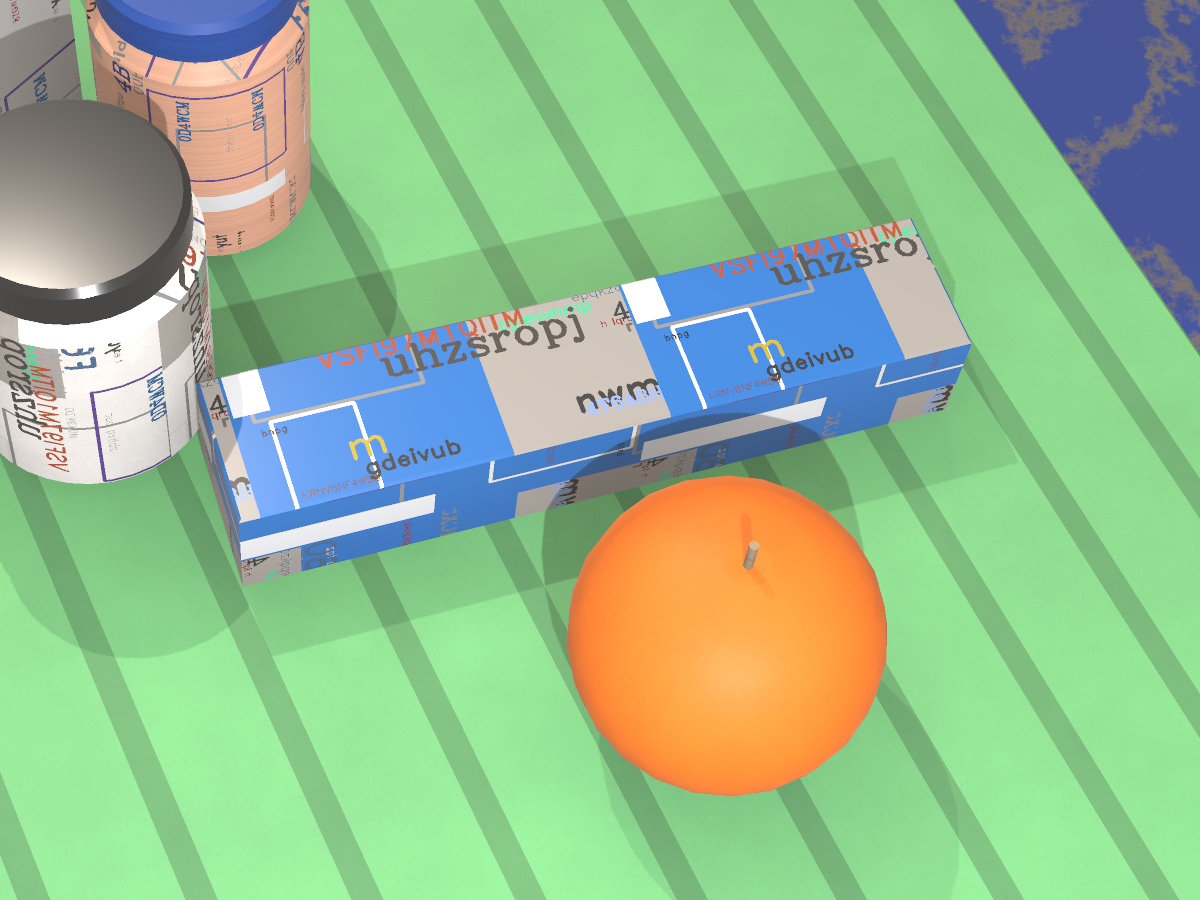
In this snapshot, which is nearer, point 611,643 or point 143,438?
point 611,643

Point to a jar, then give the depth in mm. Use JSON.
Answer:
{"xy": [98, 293], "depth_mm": 616}

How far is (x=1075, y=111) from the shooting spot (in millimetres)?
1776

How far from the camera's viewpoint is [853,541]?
2.091 feet

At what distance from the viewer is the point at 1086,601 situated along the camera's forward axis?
0.704 metres

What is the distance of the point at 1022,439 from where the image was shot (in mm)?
730

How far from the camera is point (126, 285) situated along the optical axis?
2.029 feet

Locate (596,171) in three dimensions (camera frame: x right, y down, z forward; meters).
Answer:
(-0.001, -0.086, 0.766)

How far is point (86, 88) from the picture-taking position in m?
0.764

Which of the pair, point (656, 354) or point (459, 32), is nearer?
point (656, 354)

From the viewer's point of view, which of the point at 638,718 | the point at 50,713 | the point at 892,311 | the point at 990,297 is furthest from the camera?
the point at 990,297

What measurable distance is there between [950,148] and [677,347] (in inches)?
5.70

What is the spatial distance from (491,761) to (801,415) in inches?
5.25

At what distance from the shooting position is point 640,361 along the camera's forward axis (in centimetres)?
68.7

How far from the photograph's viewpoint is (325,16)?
787mm

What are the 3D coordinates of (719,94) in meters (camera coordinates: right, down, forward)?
(0.038, -0.112, 0.786)

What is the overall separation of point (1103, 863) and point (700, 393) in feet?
0.545

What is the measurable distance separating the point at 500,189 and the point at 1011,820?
245 mm
